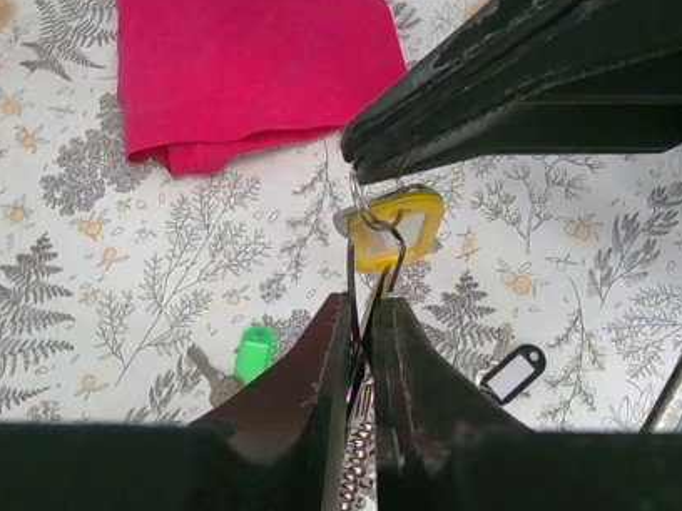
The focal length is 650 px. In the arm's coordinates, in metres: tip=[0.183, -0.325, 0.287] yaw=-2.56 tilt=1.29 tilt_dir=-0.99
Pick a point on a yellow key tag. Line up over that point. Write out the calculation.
Yellow key tag: at (413, 211)
Going straight down, the gripper lands at: (375, 436)
Offset right in the image ≈ 0.013 m
Offset up in the image ≈ 0.022 m
Image right, in the arm's axes = (cos(yaw), sin(yaw)) = (cos(-2.56), sin(-2.56)) = (-0.836, -0.549)
Image up, in the arm's axes = (-sin(yaw), cos(yaw)) = (0.549, -0.836)
Move = offset right × image right + offset up × image up = 0.013 × (-0.836, -0.549) + 0.022 × (0.549, -0.836) = (0.001, -0.026) m
Target = tip + move = (0.183, -0.325) + (0.001, -0.026) = (0.184, -0.351) m
Length of the move = √(0.001² + (-0.026)²) = 0.026 m
Lined up before moving (within 0.02 m)? 0.026 ≥ 0.02, so no
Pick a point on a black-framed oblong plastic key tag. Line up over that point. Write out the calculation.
Black-framed oblong plastic key tag: at (510, 378)
Going straight down, the gripper lands at: (375, 436)
Offset right in the image ≈ 0.085 m
Offset up in the image ≈ 0.034 m
Image right, in the arm's axes = (cos(yaw), sin(yaw)) = (cos(-2.56), sin(-2.56)) = (-0.836, -0.549)
Image up, in the arm's axes = (-sin(yaw), cos(yaw)) = (0.549, -0.836)
Move = offset right × image right + offset up × image up = 0.085 × (-0.836, -0.549) + 0.034 × (0.549, -0.836) = (-0.052, -0.075) m
Target = tip + move = (0.183, -0.325) + (-0.052, -0.075) = (0.131, -0.400) m
Length of the move = √((-0.052)² + (-0.075)²) = 0.091 m
Lined up before moving (within 0.02 m)? 0.091 ≥ 0.02, so no
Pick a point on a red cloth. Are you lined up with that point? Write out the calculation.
Red cloth: at (258, 37)
Going straight down, the gripper lands at: (375, 436)
Offset right in the image ≈ -0.087 m
Offset up in the image ≈ 0.285 m
Image right, in the arm's axes = (cos(yaw), sin(yaw)) = (cos(-2.56), sin(-2.56)) = (-0.836, -0.549)
Image up, in the arm's axes = (-sin(yaw), cos(yaw)) = (0.549, -0.836)
Move = offset right × image right + offset up × image up = -0.087 × (-0.836, -0.549) + 0.285 × (0.549, -0.836) = (0.229, -0.190) m
Target = tip + move = (0.183, -0.325) + (0.229, -0.190) = (0.412, -0.515) m
Length of the move = √(0.229² + (-0.190)²) = 0.298 m
Lined up (within 0.02 m)? 0.298 ≥ 0.02, so no
